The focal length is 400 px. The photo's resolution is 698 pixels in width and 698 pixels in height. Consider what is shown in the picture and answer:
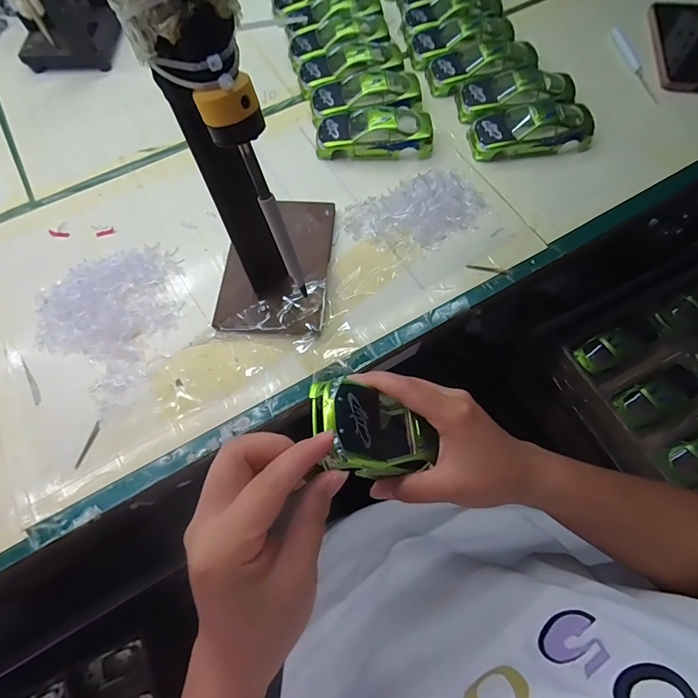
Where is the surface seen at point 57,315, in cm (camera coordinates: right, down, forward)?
(-27.4, -3.1, 37.5)

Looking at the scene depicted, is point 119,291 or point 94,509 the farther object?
point 119,291

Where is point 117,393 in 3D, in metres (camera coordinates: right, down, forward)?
(-0.203, 0.039, 0.349)

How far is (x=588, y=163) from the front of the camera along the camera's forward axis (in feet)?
1.501

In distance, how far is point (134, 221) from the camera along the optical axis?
0.425m

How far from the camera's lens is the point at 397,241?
1.323 feet

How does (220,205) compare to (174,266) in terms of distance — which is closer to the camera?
(220,205)

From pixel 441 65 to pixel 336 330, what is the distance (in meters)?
0.359

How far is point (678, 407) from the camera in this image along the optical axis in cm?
49.4

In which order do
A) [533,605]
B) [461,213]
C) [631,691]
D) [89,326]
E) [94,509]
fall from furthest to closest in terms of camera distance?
1. [461,213]
2. [89,326]
3. [94,509]
4. [533,605]
5. [631,691]

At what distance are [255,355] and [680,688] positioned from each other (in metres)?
0.331

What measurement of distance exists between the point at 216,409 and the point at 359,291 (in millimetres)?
169

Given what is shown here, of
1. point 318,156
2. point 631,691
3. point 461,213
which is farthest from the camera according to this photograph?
point 318,156

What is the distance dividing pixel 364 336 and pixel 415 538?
0.728ft

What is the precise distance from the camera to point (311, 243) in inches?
15.57

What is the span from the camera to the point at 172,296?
0.389 meters

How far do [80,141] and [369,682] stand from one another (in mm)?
619

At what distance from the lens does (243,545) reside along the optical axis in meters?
0.165

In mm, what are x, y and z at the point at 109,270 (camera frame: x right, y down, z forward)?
(-230, -75, 383)

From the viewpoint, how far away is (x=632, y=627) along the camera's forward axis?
0.214 m

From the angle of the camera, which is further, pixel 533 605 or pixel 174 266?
pixel 174 266

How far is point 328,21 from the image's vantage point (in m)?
0.510

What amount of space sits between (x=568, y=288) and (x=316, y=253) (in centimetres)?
85.3
